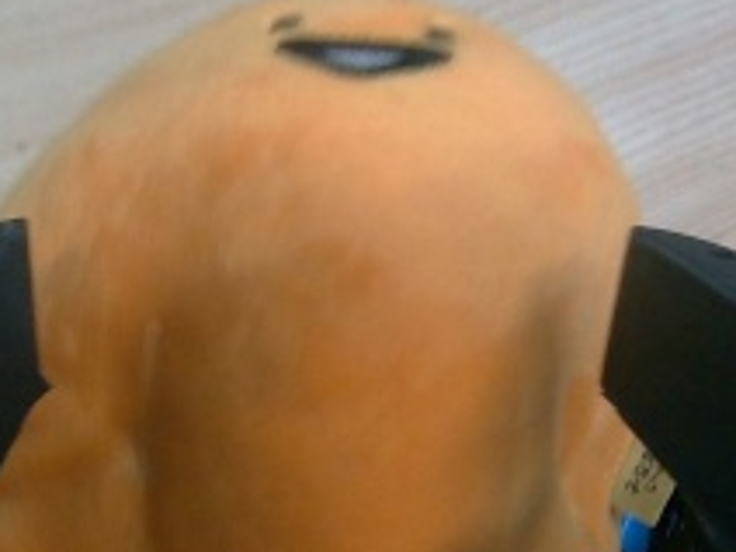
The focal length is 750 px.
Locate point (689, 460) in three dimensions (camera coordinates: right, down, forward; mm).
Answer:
(36, 21, 93)

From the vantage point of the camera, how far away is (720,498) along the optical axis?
0.290 feet

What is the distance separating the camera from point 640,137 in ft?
0.808

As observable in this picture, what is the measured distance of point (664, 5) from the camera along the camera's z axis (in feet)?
0.906

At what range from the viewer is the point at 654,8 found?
27.5 cm

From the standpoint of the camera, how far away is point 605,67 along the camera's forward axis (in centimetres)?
25.9

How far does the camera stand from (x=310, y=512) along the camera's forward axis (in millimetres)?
119

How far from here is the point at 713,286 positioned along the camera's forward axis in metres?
0.089

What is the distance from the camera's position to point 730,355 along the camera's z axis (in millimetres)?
86

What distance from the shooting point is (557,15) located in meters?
0.268
